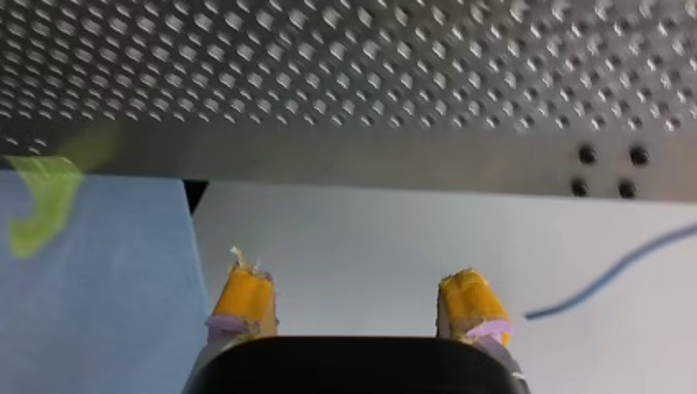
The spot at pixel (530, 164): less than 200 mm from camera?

No

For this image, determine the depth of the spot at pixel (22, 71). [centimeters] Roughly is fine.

36

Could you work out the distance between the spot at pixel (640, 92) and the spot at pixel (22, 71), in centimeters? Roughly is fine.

41

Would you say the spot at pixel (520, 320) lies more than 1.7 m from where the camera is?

No

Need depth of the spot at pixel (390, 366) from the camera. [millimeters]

88

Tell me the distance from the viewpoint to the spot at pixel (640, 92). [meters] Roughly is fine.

0.28

